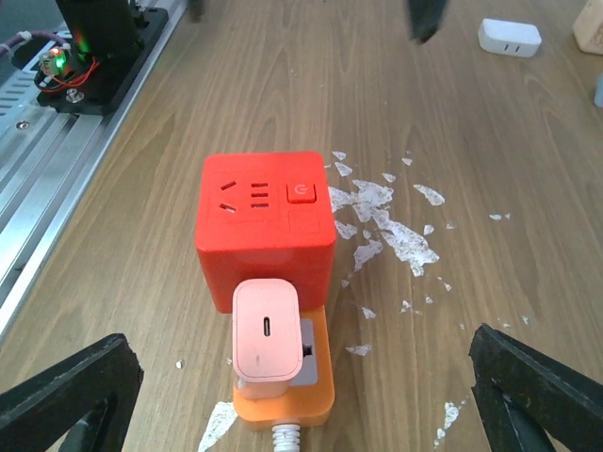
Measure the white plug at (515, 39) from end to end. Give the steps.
Physical size ~ 7.0 cm
Edge pixels: (478, 34), (541, 43)
Size in the image = sqrt((541 - 478)**2 + (43 - 34)**2) = 64 px
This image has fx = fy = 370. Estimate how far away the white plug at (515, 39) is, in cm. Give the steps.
Depth = focal length * physical size / size in the image = 370 * 7.0 / 64 = 40.5 cm
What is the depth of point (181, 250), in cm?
25.5
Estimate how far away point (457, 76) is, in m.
0.401
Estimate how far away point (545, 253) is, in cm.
26.7
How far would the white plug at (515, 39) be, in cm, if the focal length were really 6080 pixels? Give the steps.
Depth = focal length * physical size / size in the image = 6080 * 7.0 / 64 = 665.0 cm
